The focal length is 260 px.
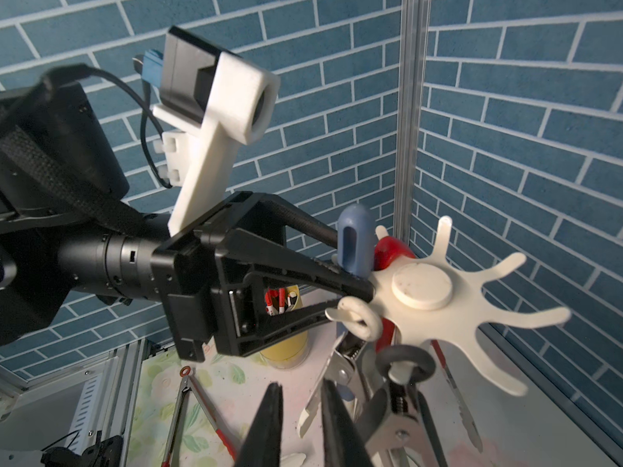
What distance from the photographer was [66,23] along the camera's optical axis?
0.333m

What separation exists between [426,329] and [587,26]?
387 mm

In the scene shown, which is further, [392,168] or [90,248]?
[392,168]

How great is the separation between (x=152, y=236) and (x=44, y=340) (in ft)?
2.226

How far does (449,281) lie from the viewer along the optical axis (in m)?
0.144

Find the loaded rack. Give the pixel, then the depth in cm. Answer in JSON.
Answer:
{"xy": [422, 287], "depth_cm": 14.3}

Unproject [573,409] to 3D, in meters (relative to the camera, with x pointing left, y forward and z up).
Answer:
(-0.419, 0.442, -0.265)

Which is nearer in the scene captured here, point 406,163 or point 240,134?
point 240,134

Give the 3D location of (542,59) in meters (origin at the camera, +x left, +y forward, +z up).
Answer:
(-0.286, 0.354, 0.203)

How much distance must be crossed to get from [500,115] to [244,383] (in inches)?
24.61

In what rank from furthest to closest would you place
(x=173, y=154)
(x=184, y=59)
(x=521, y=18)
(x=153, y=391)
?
(x=153, y=391) > (x=521, y=18) > (x=173, y=154) > (x=184, y=59)

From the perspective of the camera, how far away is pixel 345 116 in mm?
548

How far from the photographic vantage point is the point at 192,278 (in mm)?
125

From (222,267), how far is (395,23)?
0.560 metres

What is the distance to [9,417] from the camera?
51.9 cm

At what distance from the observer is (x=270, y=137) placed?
0.510 metres

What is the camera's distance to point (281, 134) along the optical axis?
1.691 ft

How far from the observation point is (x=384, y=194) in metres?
0.685
